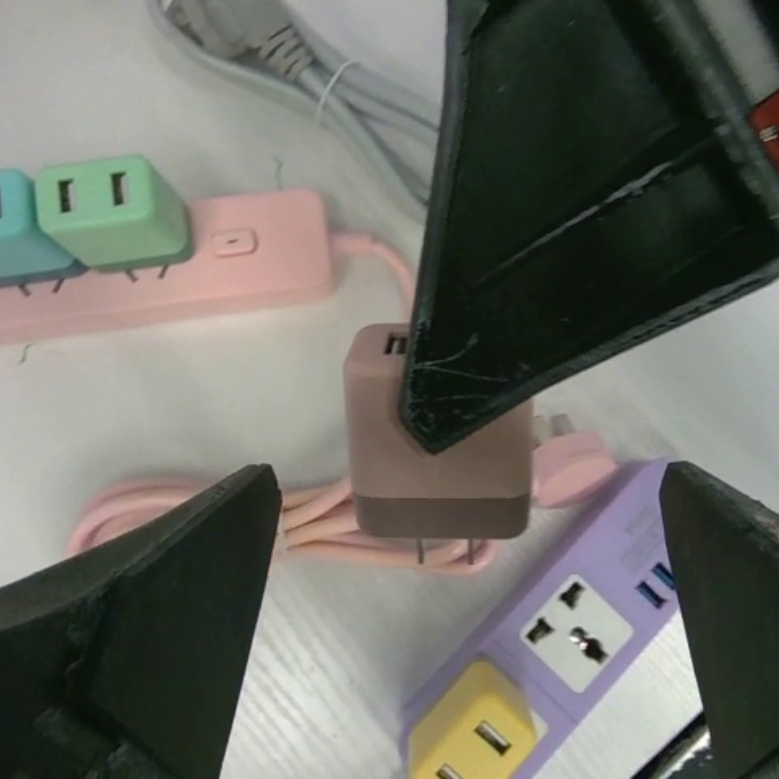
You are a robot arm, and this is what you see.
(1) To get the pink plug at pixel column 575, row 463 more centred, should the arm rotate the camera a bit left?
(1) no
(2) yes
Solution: (1) no
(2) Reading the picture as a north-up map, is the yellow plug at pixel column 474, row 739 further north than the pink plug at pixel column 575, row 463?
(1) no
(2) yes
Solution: (1) no
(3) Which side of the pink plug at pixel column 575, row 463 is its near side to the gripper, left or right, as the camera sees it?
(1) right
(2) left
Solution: (2) left
